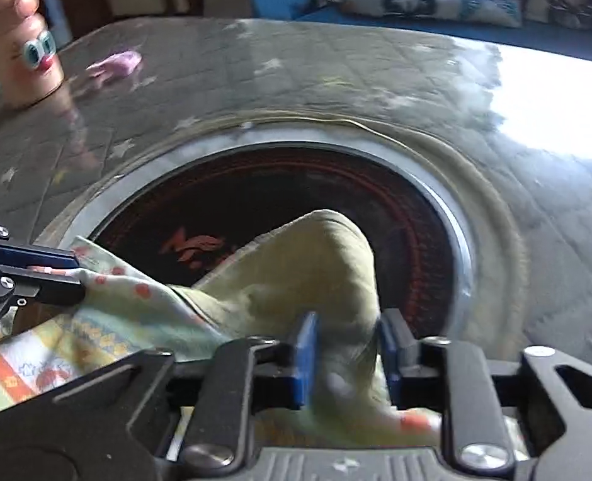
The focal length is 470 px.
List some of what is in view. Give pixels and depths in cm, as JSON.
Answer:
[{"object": "patterned cloth", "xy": [308, 267], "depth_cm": 17.9}, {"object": "pink cartoon container", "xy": [20, 48], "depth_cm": 45.8}]

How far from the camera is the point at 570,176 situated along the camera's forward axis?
26.0 centimetres

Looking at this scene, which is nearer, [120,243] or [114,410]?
[114,410]

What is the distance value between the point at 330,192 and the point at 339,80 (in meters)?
0.156

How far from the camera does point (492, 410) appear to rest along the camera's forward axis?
6.8 centimetres

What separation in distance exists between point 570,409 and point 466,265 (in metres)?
0.170

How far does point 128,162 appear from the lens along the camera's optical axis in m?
0.356

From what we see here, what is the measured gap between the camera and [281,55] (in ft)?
1.508

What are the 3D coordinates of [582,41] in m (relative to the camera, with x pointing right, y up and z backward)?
(0.868, 0.604, -1.141)

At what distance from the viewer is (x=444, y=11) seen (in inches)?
51.26

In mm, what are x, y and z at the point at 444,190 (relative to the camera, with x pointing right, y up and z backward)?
(89, 30, -270)

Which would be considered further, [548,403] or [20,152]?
[20,152]

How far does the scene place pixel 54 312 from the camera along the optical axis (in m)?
0.233

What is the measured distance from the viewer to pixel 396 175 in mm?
289

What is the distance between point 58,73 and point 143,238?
375 millimetres

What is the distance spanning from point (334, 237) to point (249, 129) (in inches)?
8.20

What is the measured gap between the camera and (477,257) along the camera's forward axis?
0.229 m

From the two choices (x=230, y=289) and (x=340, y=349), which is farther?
(x=230, y=289)
